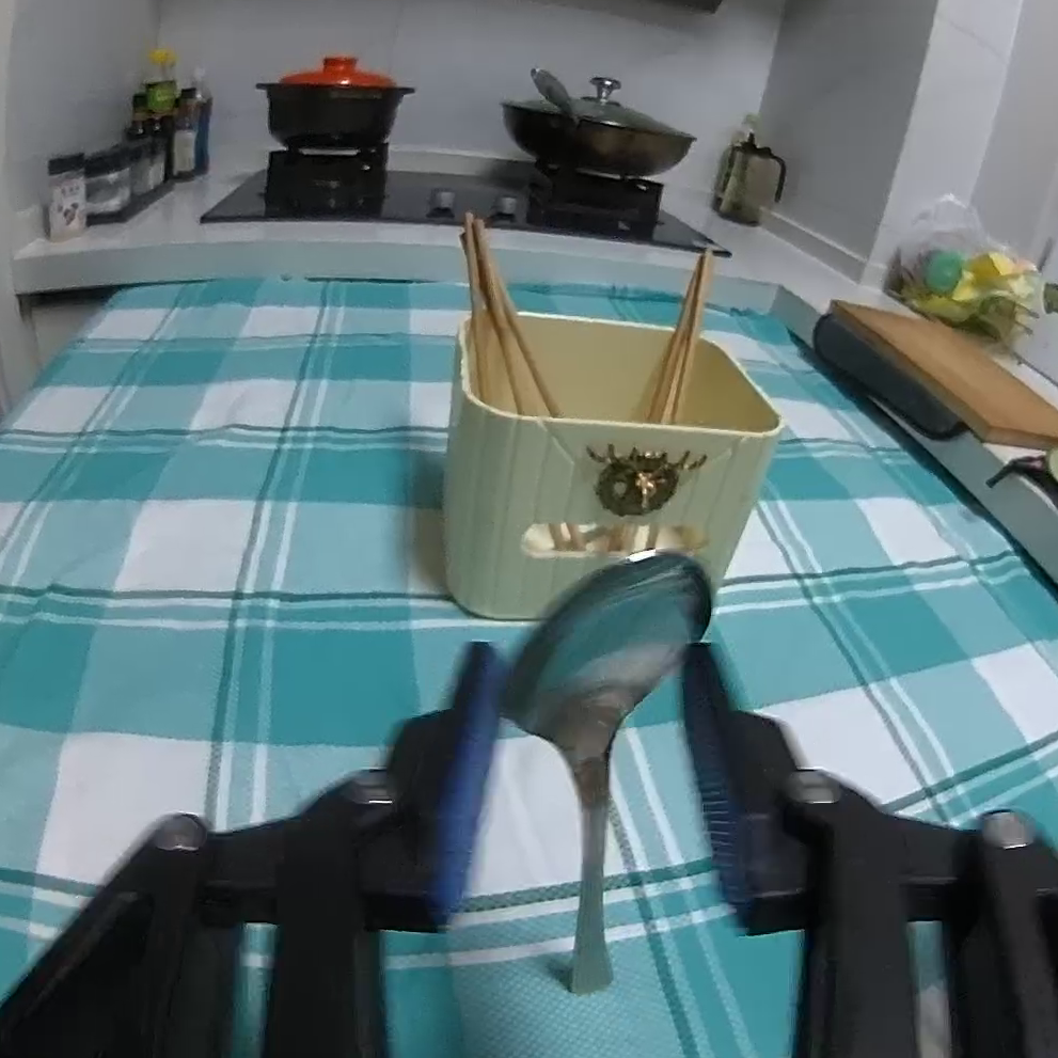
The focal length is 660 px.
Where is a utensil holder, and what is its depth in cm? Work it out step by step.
Pixel: (588, 469)
Edges: (448, 461), (761, 485)
Size in pixels = sqrt((761 - 448)^2 + (485 - 461)^2) = 314 px
Physical size ≈ 15.4 cm
Depth = focal length * physical size / size in pixels = 660 * 15.4 / 314 = 32.4 cm
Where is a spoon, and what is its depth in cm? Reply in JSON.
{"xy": [630, 624], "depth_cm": 11.2}
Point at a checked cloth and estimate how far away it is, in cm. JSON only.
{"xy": [173, 595], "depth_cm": 30.3}
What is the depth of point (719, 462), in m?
0.309
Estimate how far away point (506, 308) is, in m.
0.366
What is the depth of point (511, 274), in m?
0.756
